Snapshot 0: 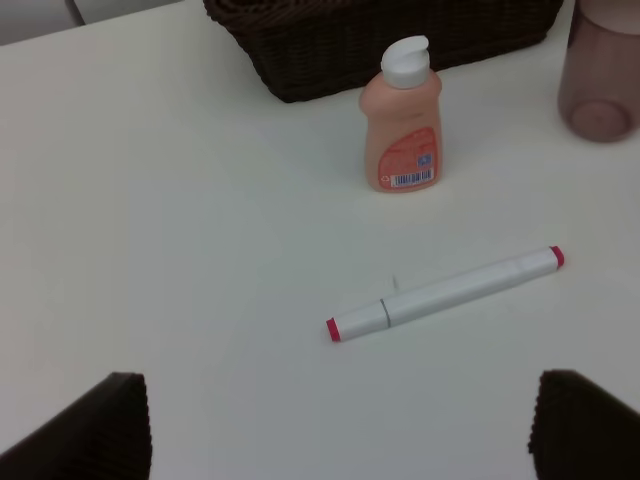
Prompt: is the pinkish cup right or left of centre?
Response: right

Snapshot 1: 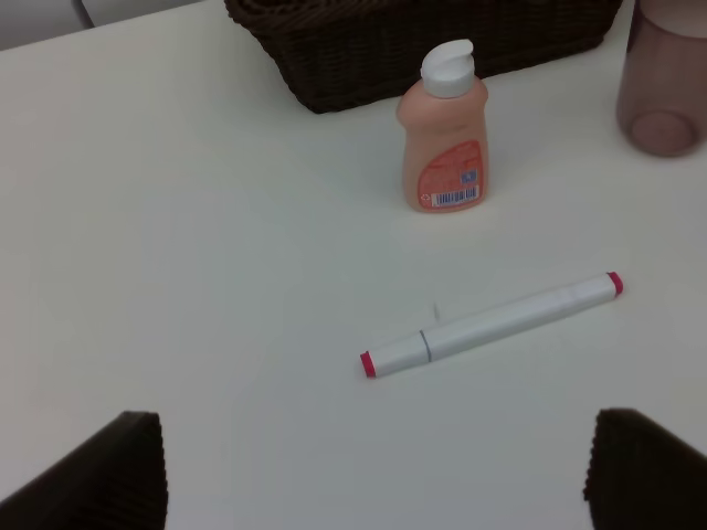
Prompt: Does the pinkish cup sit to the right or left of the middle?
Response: right

